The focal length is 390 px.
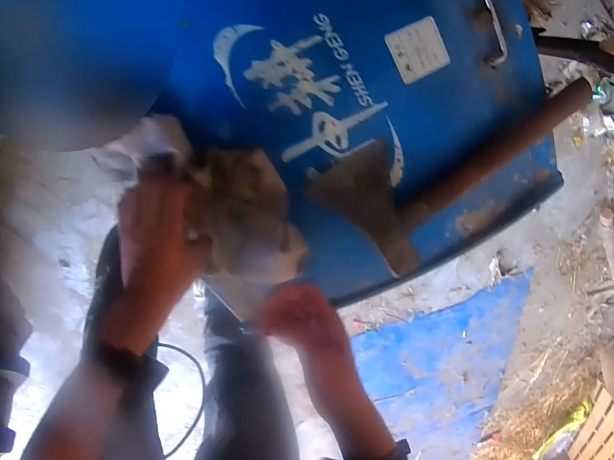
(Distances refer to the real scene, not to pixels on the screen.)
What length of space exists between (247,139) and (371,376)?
4.441 feet

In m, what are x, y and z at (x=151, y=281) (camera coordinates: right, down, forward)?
(-0.147, 0.047, 0.343)

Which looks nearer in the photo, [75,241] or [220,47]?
[220,47]

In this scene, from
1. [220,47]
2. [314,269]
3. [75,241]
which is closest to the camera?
[220,47]

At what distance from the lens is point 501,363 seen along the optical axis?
1.868 m

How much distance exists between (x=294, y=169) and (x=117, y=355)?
0.252m

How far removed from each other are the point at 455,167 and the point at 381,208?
103 mm

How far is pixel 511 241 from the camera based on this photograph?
1.360 m

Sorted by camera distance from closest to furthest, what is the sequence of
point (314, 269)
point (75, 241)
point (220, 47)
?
point (220, 47) → point (314, 269) → point (75, 241)

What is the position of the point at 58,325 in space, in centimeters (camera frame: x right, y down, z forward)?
(-81.9, 29.5, 105.1)

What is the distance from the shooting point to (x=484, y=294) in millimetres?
1454

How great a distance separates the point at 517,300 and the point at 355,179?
1.534 metres

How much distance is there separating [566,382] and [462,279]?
2.250 m

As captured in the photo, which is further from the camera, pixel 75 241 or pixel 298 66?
pixel 75 241

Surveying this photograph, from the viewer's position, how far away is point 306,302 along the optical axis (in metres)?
0.345

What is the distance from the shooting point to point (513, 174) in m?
0.454

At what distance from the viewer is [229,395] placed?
0.652 meters

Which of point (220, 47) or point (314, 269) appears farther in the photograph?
point (314, 269)

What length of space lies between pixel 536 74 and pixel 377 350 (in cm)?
121.6

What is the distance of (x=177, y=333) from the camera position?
1108mm

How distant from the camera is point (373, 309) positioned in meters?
1.307

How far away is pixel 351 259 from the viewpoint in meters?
0.467

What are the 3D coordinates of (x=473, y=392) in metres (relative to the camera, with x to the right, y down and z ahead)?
(1.000, 0.905, 1.955)
